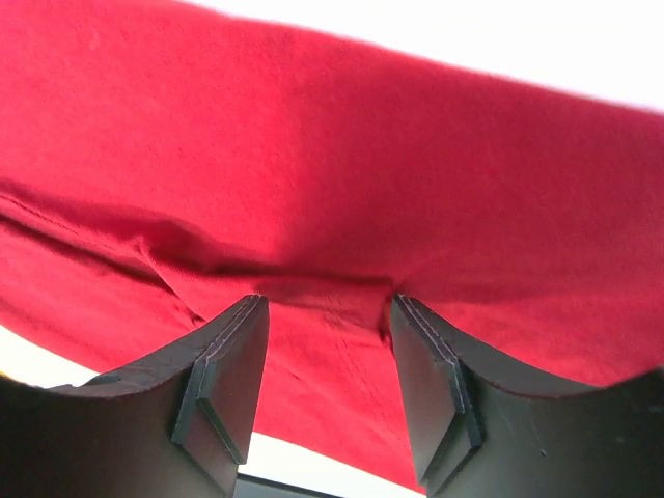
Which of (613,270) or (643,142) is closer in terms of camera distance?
(643,142)

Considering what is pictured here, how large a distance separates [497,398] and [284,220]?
0.350ft

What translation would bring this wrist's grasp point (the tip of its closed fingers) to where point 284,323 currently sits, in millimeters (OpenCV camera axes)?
(-17, 14, 30)

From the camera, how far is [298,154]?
13.5 cm

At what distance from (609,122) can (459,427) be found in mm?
89

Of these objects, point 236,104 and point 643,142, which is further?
point 236,104

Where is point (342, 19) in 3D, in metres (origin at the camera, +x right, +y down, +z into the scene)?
(0.004, -0.063, 0.112)

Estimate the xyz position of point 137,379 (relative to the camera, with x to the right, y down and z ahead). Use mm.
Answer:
(-34, 23, 72)

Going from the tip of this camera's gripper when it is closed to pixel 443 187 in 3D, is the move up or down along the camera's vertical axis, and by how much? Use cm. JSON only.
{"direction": "up", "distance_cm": 3.8}

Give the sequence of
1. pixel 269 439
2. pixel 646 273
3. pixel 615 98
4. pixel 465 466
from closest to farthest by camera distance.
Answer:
pixel 465 466 < pixel 615 98 < pixel 646 273 < pixel 269 439

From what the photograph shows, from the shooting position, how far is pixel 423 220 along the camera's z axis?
0.448 ft

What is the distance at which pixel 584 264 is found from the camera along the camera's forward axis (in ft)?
0.428

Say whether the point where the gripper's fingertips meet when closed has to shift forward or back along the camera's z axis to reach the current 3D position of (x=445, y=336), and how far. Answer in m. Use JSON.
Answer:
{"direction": "back", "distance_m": 0.050}

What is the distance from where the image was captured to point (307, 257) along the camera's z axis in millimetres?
158

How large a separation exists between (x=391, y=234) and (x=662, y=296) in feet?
0.290

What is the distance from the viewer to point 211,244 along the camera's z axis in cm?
16.9

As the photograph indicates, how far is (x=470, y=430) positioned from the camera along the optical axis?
2.68 inches

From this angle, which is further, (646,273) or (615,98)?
(646,273)

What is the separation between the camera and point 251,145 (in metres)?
0.138

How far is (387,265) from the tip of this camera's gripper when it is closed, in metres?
0.027

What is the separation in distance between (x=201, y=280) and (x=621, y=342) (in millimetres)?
164

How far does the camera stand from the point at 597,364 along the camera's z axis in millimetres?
157

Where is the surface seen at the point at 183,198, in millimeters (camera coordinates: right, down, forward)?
(-58, -19, 160)

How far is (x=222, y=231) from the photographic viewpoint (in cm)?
16.3

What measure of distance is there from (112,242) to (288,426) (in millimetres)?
159

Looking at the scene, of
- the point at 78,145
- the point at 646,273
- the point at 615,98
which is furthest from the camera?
the point at 78,145

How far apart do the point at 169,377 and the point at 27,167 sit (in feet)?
0.528
